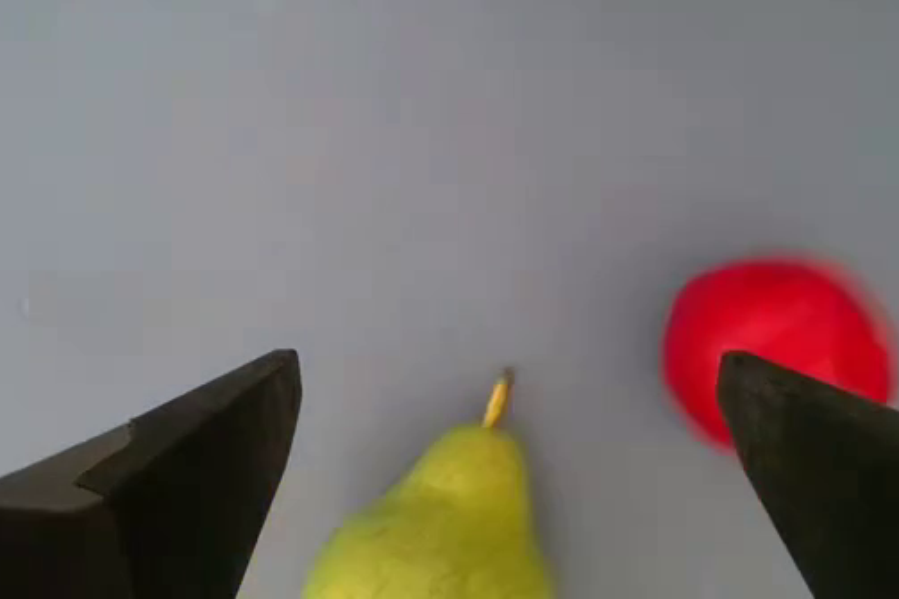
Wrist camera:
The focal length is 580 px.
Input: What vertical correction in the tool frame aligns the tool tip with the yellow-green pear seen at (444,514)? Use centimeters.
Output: 7.5 centimeters down.
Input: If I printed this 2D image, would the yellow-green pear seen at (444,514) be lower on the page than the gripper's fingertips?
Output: Yes.
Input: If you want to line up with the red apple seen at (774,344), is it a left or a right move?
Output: Right.
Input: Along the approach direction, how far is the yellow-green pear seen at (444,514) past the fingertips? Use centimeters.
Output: 4.9 centimeters.
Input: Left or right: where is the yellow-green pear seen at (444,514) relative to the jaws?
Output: Left.
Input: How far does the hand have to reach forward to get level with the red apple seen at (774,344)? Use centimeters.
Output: 4.9 centimeters.
